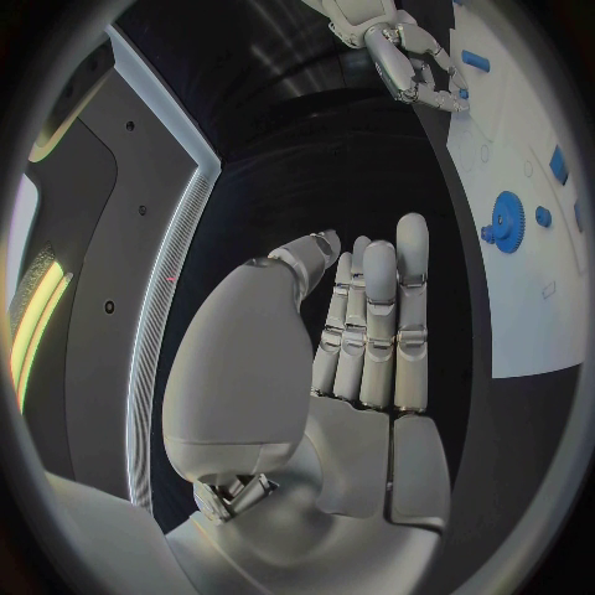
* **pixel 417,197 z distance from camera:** 58.9 cm
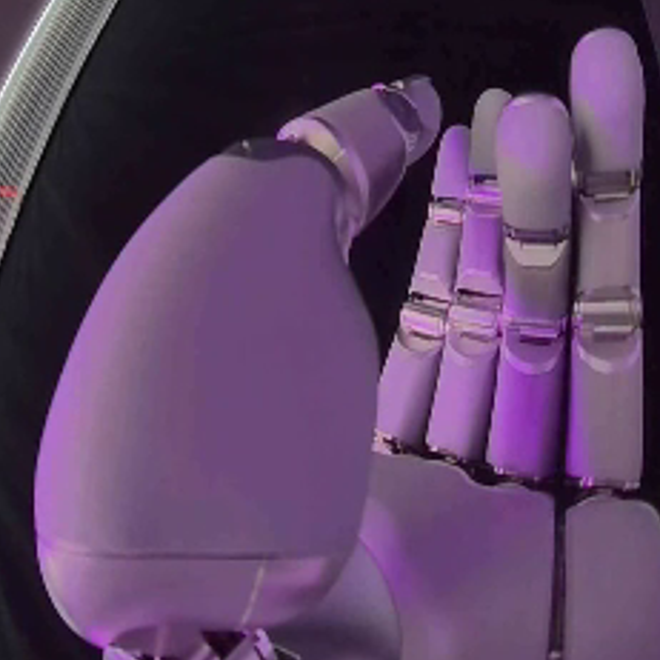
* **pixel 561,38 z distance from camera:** 57.7 cm
